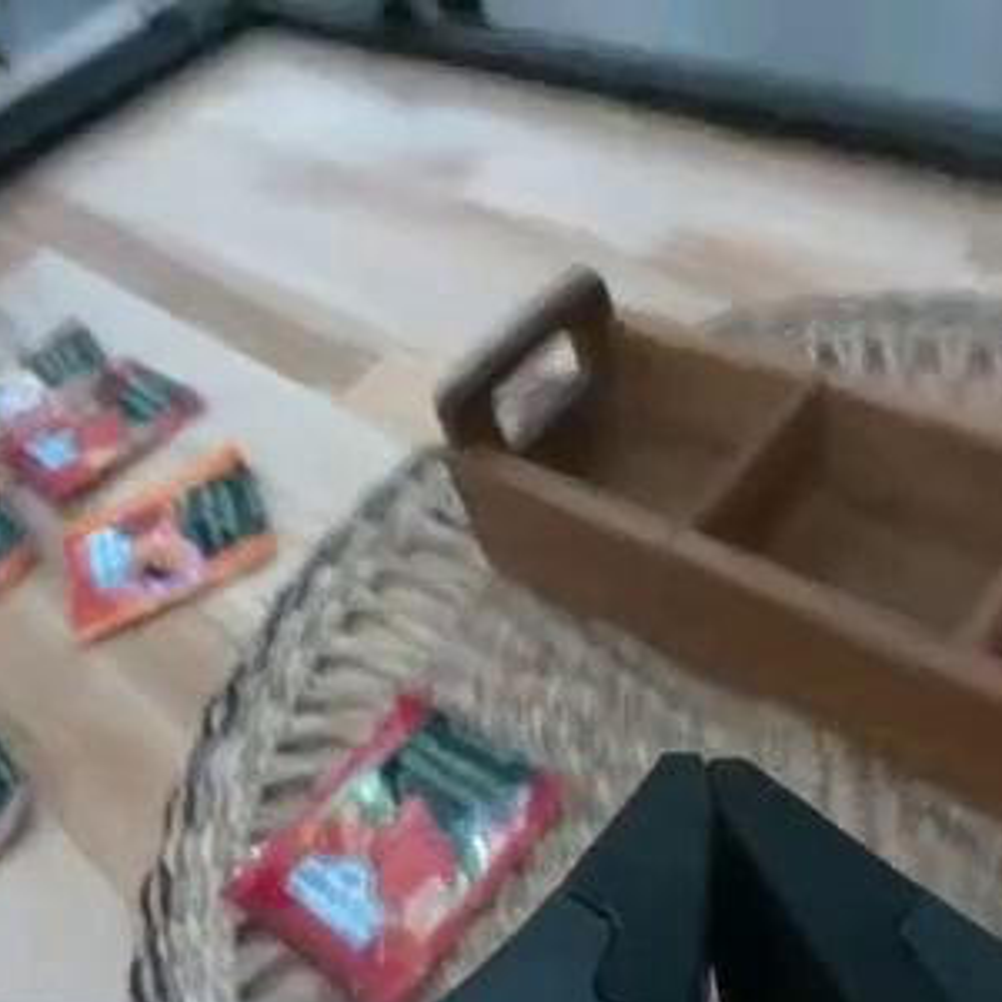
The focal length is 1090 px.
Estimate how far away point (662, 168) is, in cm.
49.4
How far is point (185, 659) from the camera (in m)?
0.363
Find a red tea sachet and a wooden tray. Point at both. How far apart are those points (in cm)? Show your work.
Red tea sachet: at (379, 873), depth ≈ 28.3 cm
Wooden tray: at (736, 506), depth ≈ 28.7 cm
Offset in the image plane ≈ 13.4 cm
Depth offset = 28.7 - 28.3 = 0.4 cm
Total distance = sqrt(offset in the image plane^2 + depth offset^2) = sqrt(13.4^2 + 0.4^2) = 13.4 cm
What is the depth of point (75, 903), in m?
0.309
